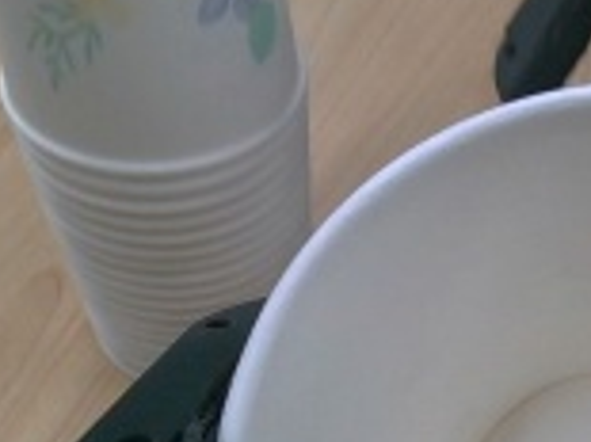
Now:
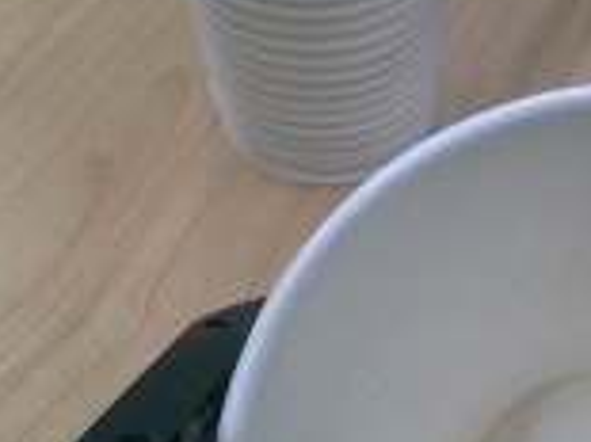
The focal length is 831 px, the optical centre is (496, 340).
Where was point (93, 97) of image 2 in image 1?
out of view
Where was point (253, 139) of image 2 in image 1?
[122, 351]
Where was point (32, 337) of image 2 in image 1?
out of view
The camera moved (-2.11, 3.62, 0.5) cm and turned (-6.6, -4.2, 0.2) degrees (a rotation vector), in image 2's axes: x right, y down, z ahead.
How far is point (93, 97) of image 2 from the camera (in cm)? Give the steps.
Same point in image 1: out of view, so can't triangulate
Depth ≈ 27.4 cm
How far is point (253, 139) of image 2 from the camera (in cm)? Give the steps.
Same point in image 1: (122, 351)
Lens distortion: small
With the camera's turn undone = (122, 351) rotated by (6.6, 4.2, -0.2) degrees = (191, 257)
Shift in y = 257 - 139 = 118 px
Pixels from centre = 257 - 340 = -83 px
Depth = (focal length × move down - pixels from centre × move ahead) / shift = (831 × 3.62 - (-83) × 0.5) / 118 = (3008.22 - (-41.5)) / 118 = 3049.72 / 118 = 25.8 cm
